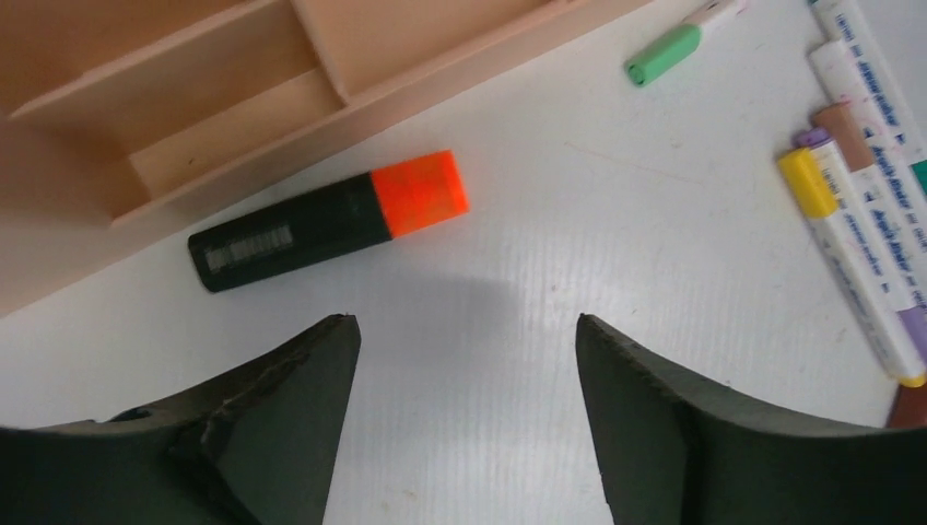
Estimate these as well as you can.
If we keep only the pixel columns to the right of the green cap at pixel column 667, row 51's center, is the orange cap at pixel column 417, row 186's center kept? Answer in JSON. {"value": "no"}
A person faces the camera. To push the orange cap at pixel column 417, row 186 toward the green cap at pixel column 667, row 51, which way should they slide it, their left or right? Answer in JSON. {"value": "left"}
